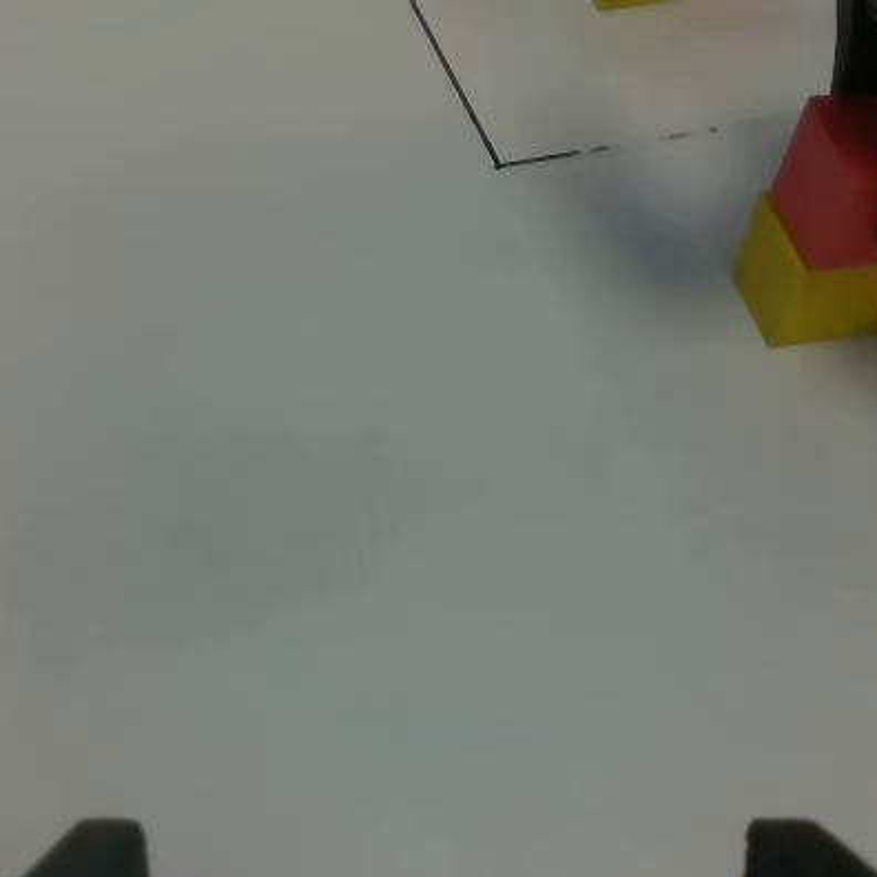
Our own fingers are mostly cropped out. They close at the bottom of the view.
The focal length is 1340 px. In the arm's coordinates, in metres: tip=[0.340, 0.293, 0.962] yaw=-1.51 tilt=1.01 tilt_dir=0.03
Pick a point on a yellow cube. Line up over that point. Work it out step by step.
Yellow cube: at (809, 286)
Spot straight below the gripper: below the image
Error right in the image ≈ 0.140 m
Error up in the image ≈ 0.281 m
Image right, in the arm's axes = (cos(yaw), sin(yaw)) = (cos(-1.51), sin(-1.51)) = (0.061, -0.998)
Image up, in the arm's axes = (-sin(yaw), cos(yaw)) = (0.998, 0.061)
Move = error right * image right + error up * image up = 0.140 * (0.061, -0.998) + 0.281 * (0.998, 0.061) = (0.289, -0.123) m
Goal = tip + move = (0.340, 0.293) + (0.289, -0.123) = (0.629, 0.170) m
Length of the move = sqrt(0.289^2 + (-0.123)^2) = 0.314 m
Lined up already (within 0.02 m)? 0.314 >= 0.02, so no
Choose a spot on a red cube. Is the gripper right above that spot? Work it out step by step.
Red cube: at (840, 173)
Spot straight below the gripper: below the image
Error right in the image ≈ 0.140 m
Error up in the image ≈ 0.290 m
Image right, in the arm's axes = (cos(yaw), sin(yaw)) = (cos(-1.51), sin(-1.51)) = (0.061, -0.998)
Image up, in the arm's axes = (-sin(yaw), cos(yaw)) = (0.998, 0.061)
Move = error right * image right + error up * image up = 0.140 * (0.061, -0.998) + 0.290 * (0.998, 0.061) = (0.298, -0.122) m
Goal = tip + move = (0.340, 0.293) + (0.298, -0.122) = (0.638, 0.171) m
Length of the move = sqrt(0.298^2 + (-0.122)^2) = 0.322 m
Lined up (within 0.02 m)? 0.322 >= 0.02, so no
